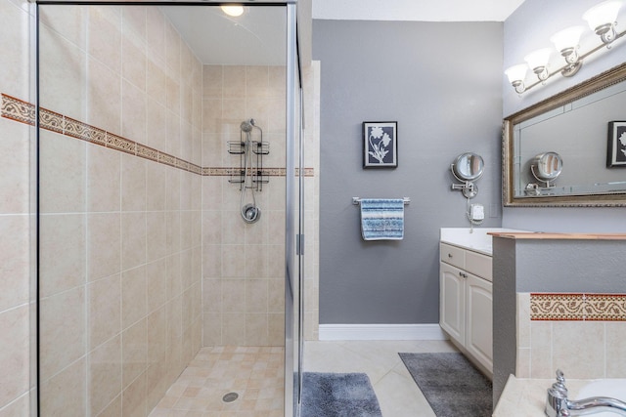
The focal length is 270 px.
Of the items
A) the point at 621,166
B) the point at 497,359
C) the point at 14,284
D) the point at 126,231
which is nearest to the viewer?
the point at 14,284

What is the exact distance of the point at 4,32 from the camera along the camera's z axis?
2.52 feet

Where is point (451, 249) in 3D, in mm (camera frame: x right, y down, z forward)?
(1058, 314, 2033)

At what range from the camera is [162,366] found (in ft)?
4.50

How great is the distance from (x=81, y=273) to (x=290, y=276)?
0.78 meters

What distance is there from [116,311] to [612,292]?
1799 mm

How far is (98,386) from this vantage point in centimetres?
105

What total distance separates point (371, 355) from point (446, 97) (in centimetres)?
215

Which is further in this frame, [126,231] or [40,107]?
[126,231]

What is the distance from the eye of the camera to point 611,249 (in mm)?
831

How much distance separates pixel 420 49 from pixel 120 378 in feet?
9.51

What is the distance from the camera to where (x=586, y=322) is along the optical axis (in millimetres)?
832

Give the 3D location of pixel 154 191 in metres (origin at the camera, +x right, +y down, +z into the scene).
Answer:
(-0.79, -0.08, 1.32)

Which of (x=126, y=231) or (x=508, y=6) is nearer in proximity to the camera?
(x=126, y=231)

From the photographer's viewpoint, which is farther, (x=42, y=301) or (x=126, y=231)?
(x=126, y=231)

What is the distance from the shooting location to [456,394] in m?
1.55

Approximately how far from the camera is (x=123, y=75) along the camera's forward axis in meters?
1.15

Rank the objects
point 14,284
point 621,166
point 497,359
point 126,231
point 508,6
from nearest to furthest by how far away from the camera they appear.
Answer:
point 14,284 < point 497,359 < point 126,231 < point 621,166 < point 508,6

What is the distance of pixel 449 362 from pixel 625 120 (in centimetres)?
175

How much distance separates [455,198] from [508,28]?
146 cm

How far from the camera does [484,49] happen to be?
2.24 m

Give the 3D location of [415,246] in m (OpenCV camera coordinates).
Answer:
(0.86, 0.32, 2.22)

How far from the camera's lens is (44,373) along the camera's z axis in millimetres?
866
